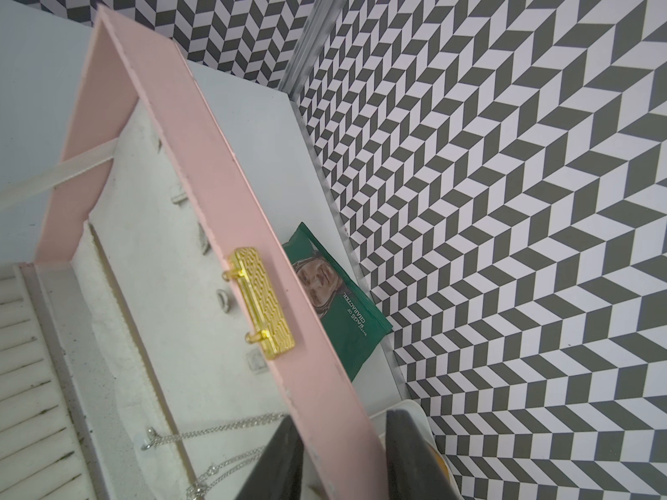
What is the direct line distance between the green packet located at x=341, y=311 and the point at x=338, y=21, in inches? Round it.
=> 18 in
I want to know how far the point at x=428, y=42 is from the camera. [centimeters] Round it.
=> 38 cm
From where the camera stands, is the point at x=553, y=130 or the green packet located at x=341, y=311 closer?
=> The point at x=553, y=130
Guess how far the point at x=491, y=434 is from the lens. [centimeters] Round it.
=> 36 cm
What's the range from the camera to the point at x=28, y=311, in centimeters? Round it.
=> 19 cm
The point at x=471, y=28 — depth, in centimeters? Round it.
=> 34 cm
